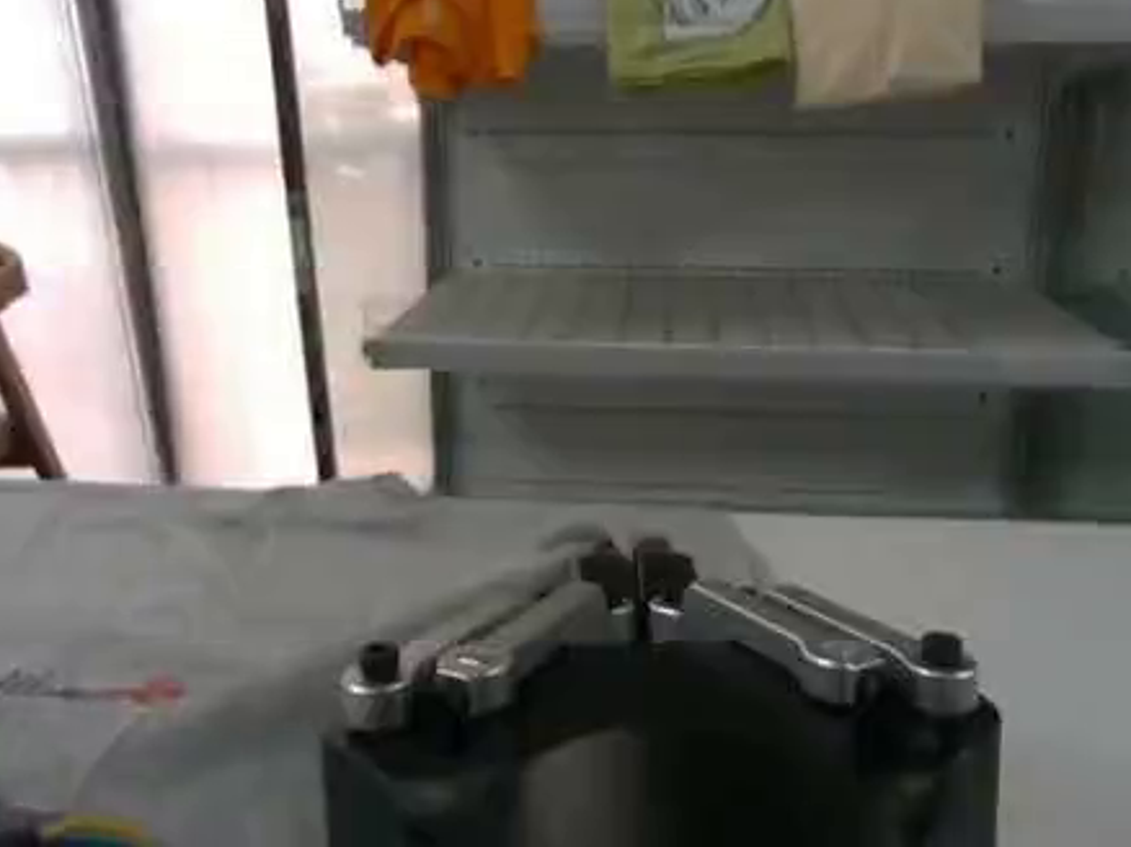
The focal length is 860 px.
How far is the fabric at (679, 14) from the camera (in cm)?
87.4
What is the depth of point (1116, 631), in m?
0.357
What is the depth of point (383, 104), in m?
1.517
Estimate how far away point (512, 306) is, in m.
1.141
